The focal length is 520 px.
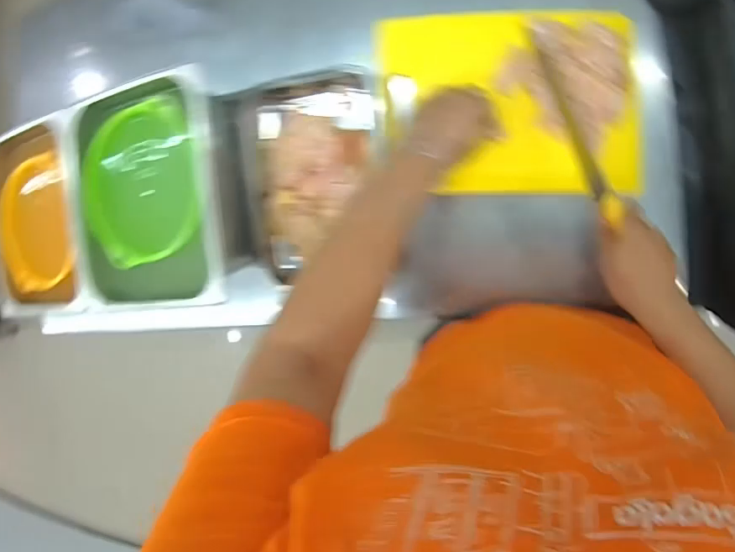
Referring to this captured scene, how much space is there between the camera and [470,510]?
0.239 meters

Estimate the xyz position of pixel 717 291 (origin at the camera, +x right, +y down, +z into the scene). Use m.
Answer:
(0.448, 0.021, 0.549)

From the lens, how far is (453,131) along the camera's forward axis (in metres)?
0.566

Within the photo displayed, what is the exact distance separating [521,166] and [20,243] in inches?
32.86

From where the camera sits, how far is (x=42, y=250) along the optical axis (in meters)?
0.751

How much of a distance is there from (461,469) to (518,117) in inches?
19.18

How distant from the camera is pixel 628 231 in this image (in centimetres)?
50.8

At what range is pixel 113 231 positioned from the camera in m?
0.704

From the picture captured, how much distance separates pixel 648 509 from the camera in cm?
21.5

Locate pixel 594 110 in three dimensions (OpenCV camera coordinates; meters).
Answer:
(0.289, -0.211, 0.586)

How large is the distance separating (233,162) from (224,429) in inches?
19.21

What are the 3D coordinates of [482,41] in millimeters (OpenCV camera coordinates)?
(148, -304, 608)

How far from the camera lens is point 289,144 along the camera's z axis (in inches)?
28.19

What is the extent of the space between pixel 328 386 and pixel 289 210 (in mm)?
335

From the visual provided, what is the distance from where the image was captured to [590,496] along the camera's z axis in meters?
0.237

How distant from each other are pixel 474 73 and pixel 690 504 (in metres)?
0.560

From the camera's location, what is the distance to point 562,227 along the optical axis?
24.66 inches
